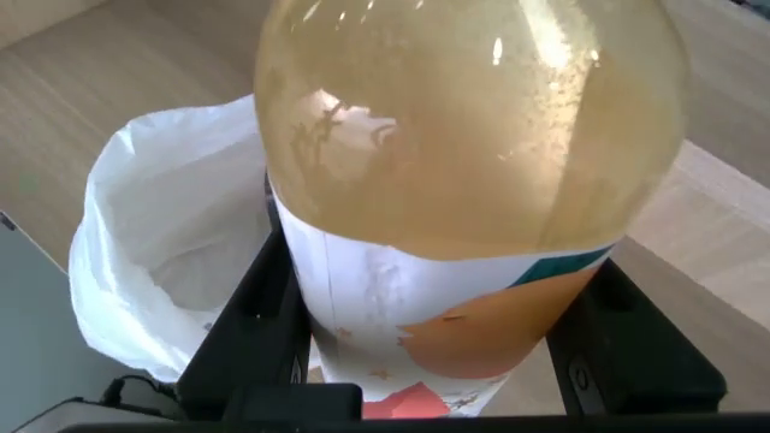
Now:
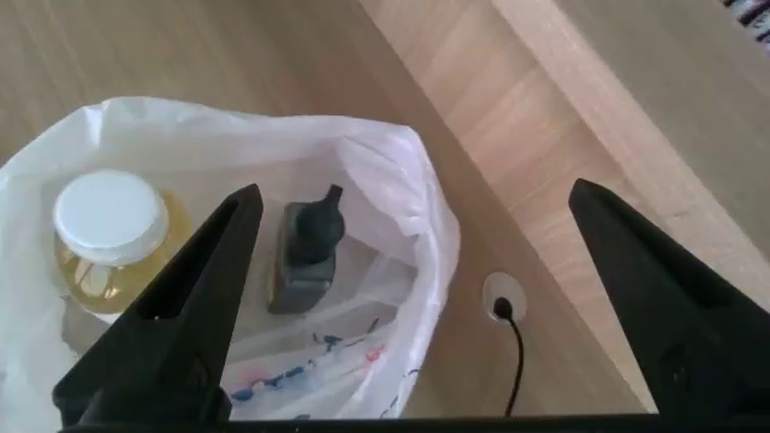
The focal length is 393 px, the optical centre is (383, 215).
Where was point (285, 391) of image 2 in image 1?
hidden
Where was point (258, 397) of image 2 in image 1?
hidden
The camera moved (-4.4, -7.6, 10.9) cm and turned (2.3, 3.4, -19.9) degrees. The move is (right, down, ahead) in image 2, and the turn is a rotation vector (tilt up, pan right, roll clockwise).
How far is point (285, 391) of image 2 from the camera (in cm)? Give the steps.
In image 1: hidden, so can't triangulate
Depth by eye: about 29.3 cm
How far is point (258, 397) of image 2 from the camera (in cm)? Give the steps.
In image 1: hidden, so can't triangulate
Depth by eye: about 28.8 cm
